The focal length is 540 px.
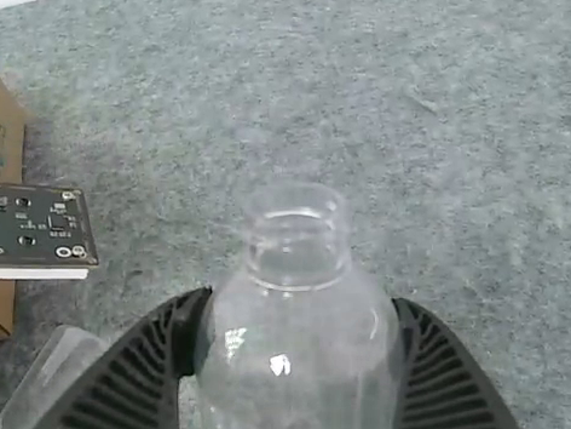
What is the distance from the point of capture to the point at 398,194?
0.970 feet

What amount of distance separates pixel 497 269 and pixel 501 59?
16.5 cm

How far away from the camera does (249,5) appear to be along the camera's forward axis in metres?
0.438

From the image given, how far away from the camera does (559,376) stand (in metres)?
0.225

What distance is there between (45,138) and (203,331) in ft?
0.949

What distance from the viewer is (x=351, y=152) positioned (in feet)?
1.051

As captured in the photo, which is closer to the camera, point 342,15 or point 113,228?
point 113,228

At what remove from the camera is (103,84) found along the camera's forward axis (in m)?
0.393

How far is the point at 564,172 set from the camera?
0.292m

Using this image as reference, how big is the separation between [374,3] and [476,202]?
207mm

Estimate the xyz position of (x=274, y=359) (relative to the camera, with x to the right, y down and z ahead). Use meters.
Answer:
(-0.002, 0.030, 0.113)

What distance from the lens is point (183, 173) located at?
0.326 meters

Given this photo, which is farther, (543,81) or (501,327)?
(543,81)

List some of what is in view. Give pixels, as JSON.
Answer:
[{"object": "upright clear bottle", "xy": [294, 287]}]

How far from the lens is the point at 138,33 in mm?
430

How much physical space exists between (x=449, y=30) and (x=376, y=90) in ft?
0.264

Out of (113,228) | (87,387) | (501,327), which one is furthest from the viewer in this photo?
(113,228)

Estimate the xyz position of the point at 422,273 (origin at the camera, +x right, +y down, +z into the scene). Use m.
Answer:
(0.067, 0.028, 0.263)
